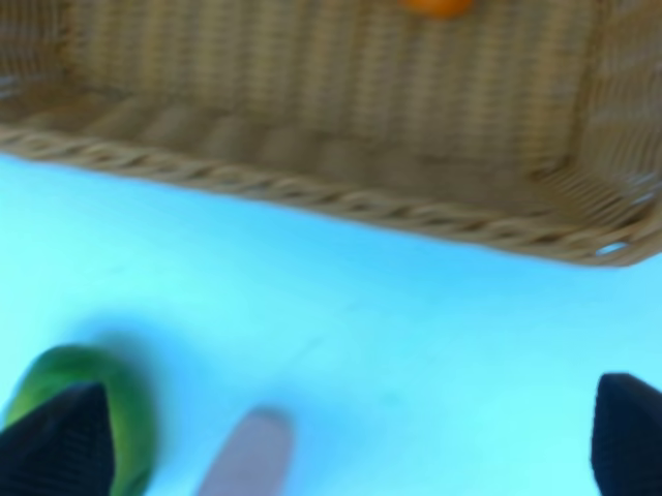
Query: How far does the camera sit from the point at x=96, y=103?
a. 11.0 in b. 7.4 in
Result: a
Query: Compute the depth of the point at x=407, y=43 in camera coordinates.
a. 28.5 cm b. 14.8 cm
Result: a
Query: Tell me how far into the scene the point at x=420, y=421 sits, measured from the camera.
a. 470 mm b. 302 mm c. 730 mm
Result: b
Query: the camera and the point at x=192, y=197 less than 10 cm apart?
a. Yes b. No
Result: b
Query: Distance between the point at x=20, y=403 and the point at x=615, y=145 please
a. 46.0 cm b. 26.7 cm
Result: b
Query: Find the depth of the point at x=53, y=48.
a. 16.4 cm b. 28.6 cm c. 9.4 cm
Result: b
